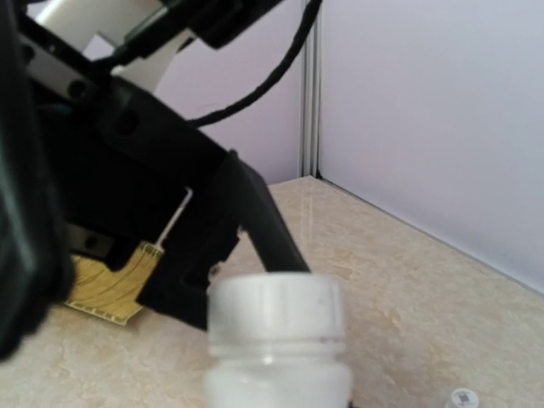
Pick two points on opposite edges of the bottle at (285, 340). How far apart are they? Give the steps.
Physical span ≈ 2.8 cm
Endpoints: (209, 340), (343, 340)
Span in pixels = 343 - 209 = 134 px
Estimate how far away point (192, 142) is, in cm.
14.6
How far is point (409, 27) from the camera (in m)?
0.690
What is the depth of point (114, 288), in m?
0.564
